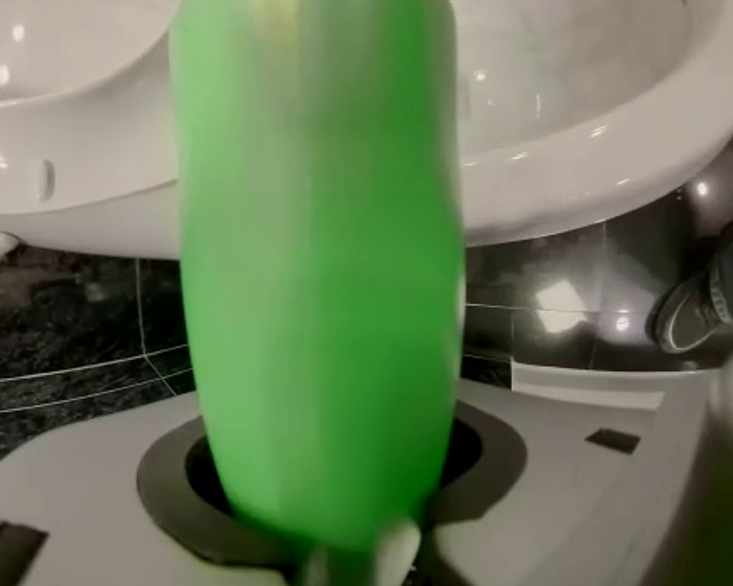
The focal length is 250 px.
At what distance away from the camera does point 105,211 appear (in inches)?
5.75

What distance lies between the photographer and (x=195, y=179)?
0.039m

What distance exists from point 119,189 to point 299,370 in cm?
21.7

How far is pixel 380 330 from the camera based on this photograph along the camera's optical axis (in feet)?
0.157

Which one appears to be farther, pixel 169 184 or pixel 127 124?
pixel 169 184

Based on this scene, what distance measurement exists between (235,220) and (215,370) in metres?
0.033

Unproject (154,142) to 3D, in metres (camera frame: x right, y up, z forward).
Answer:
(-0.167, 0.113, 0.135)

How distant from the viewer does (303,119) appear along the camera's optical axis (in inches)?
1.33

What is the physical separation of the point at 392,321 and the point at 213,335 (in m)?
0.036

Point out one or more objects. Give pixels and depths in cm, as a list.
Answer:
- green toilet cleaner bottle (314,235): 4.0 cm

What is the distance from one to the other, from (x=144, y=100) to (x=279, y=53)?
0.204 meters

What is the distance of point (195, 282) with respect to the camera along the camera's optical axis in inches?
1.81

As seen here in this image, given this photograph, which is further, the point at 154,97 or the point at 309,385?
the point at 154,97

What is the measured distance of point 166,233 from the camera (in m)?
0.217

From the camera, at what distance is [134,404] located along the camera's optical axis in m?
0.250

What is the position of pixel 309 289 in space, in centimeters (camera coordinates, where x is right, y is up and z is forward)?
(-0.9, 0.0, 4.2)

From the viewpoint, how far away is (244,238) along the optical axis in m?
0.040

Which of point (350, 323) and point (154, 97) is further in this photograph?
point (154, 97)
